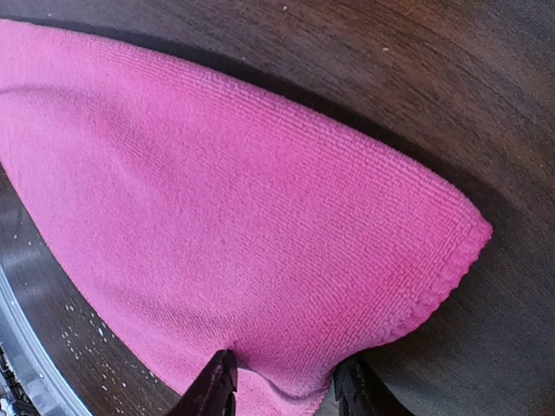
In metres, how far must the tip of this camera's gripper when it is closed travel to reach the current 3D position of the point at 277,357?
0.009

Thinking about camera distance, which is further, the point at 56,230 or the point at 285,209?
the point at 56,230

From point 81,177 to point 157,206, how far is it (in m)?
0.063

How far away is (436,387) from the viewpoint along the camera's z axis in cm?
8.1

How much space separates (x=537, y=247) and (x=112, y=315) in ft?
0.650

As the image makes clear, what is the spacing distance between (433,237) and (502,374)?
6.2 cm

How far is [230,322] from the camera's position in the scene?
0.106m

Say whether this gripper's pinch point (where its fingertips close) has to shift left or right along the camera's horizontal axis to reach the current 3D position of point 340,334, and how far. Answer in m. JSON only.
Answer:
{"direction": "right", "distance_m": 0.018}

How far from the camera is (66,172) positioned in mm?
140

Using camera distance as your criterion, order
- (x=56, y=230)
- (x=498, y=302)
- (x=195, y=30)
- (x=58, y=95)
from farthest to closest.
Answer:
1. (x=56, y=230)
2. (x=58, y=95)
3. (x=195, y=30)
4. (x=498, y=302)

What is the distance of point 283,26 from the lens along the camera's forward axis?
0.274 ft

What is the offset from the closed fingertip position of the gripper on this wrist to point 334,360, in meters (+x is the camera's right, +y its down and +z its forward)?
(0.017, 0.000, 0.001)

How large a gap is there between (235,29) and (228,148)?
0.044 metres

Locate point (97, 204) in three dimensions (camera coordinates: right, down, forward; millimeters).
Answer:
(-94, -1, 130)

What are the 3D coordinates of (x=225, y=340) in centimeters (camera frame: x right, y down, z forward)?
(-2.3, 5.4, 10.9)

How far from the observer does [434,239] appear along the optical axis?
7.5cm

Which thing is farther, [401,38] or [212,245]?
[212,245]

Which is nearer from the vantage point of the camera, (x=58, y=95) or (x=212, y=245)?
(x=212, y=245)

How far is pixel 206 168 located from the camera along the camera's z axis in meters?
0.100

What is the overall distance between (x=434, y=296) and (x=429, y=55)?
0.233 feet

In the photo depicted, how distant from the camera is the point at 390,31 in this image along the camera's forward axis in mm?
72

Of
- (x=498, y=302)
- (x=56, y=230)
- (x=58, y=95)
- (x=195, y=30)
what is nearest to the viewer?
(x=498, y=302)

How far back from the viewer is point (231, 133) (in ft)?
0.303

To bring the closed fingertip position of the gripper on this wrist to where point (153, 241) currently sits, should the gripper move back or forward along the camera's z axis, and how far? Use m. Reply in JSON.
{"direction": "forward", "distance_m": 0.025}

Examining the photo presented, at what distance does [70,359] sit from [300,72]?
0.994 feet

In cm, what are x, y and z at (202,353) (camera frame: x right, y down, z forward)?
(-3.5, 6.5, 11.6)

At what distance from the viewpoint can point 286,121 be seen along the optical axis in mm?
85
